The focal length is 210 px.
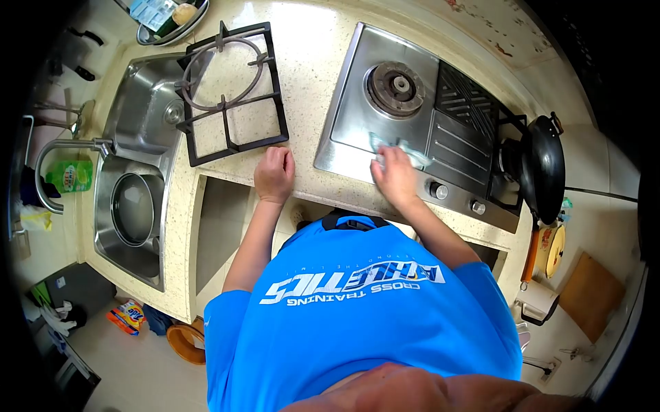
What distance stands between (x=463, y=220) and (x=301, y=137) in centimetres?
49.9

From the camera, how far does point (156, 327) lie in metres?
1.06

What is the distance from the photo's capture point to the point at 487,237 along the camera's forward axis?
575 millimetres

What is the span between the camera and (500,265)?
0.62m

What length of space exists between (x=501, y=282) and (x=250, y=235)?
3.059ft

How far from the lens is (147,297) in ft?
1.42

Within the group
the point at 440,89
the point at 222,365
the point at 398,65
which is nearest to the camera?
the point at 222,365

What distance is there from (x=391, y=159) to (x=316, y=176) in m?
0.17

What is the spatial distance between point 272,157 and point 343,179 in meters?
0.17

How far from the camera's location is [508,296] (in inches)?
26.77

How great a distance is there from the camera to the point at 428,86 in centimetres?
46.8

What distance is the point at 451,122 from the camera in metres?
0.48

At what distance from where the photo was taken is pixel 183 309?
17.60 inches

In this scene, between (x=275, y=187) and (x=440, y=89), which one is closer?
(x=275, y=187)

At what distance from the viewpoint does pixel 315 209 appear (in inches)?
49.27

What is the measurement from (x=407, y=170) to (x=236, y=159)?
373 millimetres

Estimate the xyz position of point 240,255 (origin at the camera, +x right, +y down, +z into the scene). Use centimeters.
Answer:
(-17.2, 7.9, 36.5)

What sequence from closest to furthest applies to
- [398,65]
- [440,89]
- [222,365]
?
[222,365], [398,65], [440,89]

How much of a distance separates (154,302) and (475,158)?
1077mm

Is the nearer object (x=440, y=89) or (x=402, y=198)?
(x=402, y=198)

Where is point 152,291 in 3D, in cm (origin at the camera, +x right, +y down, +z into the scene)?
(-54.5, 23.6, 42.9)

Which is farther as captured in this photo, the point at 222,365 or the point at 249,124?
the point at 249,124

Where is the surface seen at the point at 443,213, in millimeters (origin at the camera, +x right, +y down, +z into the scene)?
(301, 2, 524)
